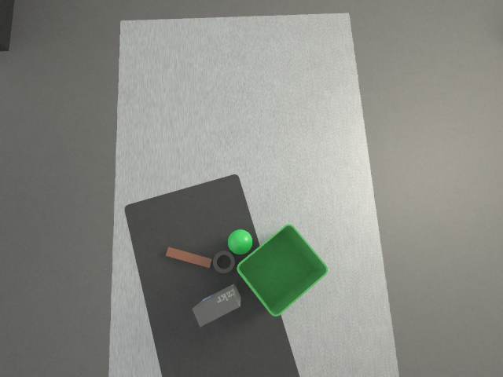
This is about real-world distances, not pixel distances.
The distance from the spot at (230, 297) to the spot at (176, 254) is 23.3 cm.
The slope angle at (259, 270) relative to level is 0 degrees.
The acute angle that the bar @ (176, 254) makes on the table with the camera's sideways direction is 15 degrees.
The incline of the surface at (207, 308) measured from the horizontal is 1 degree.
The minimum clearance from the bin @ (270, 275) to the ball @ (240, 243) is 0.9 cm.
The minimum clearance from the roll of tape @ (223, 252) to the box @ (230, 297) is 3.0 cm.
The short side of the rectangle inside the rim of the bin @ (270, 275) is 12.0 cm.
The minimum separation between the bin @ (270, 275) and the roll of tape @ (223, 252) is 0.9 cm.
